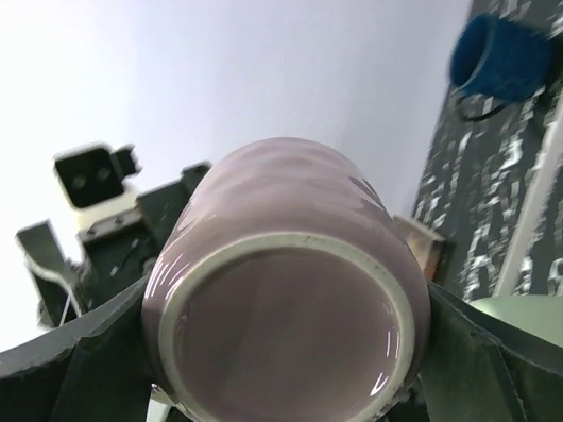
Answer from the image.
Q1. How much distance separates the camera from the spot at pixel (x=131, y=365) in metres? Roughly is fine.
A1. Roughly 0.11 m.

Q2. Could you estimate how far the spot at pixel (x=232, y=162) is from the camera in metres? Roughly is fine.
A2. Roughly 0.14 m.

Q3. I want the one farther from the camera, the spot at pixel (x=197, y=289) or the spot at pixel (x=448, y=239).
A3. The spot at pixel (x=448, y=239).

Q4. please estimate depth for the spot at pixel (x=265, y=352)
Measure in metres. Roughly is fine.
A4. Roughly 0.11 m.

